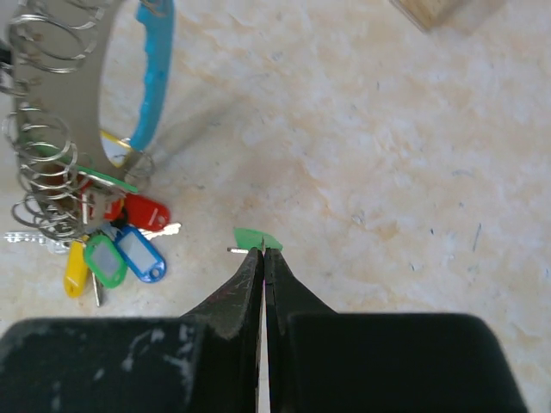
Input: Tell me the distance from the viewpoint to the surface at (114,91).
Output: Around 10.8 in.
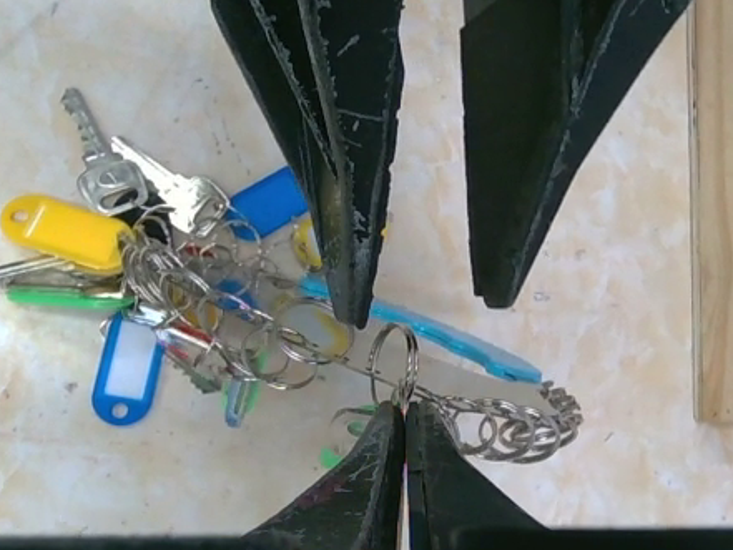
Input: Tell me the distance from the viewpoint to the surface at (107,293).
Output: Around 10.4 in.
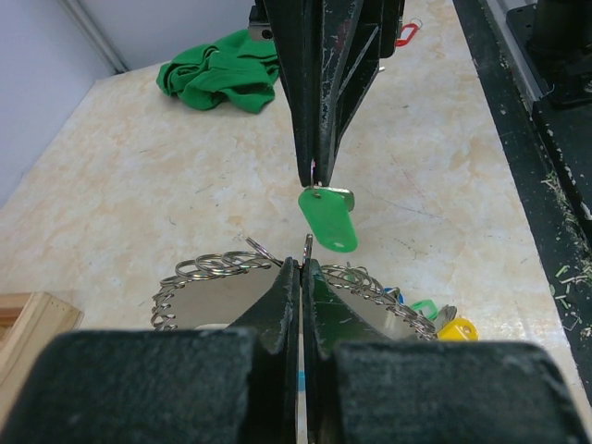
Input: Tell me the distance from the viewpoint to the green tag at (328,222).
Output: Around 6.5 in.
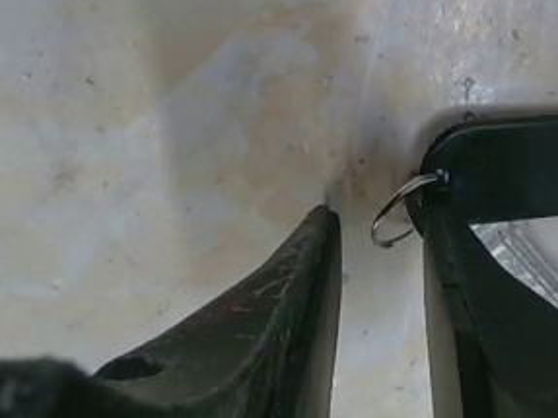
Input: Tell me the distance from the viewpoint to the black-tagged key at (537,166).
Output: Around 5.7 in.
